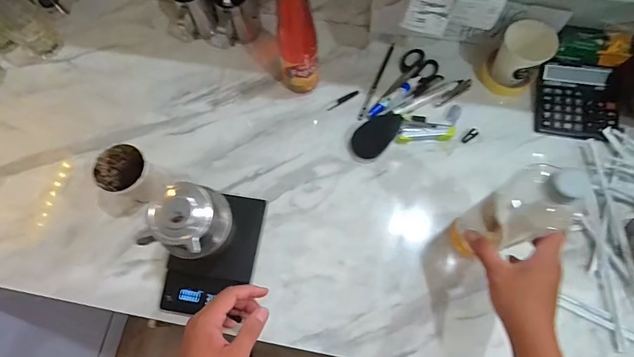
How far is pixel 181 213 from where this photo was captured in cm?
43.7

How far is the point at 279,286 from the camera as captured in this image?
582 millimetres

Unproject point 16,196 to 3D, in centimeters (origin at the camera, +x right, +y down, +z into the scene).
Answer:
(-49.4, 3.0, 63.5)

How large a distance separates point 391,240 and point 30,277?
1.936ft

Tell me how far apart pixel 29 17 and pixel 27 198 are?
322 millimetres

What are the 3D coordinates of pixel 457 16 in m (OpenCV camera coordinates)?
(0.184, -0.211, 0.504)

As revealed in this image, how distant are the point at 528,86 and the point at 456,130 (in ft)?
0.483

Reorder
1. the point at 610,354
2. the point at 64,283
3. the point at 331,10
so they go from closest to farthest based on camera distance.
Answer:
the point at 610,354 → the point at 64,283 → the point at 331,10

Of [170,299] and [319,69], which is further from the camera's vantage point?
[319,69]

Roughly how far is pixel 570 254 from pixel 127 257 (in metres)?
0.673

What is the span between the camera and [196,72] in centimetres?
68.7

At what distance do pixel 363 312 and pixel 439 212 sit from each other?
19.3 centimetres

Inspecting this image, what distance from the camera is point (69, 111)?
2.202ft

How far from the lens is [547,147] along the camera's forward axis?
25.06 inches

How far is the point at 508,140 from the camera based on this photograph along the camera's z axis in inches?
25.14

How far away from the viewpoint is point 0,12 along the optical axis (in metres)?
0.677

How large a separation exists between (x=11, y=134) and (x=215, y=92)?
0.355 m

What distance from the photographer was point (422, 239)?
0.596 m

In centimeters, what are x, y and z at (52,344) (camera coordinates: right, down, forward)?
(-69.7, 43.8, 101.5)

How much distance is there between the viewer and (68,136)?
0.654 metres

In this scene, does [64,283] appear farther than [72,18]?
No

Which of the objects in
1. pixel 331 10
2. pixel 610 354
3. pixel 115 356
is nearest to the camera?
pixel 610 354

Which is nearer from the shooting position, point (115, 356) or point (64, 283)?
point (64, 283)
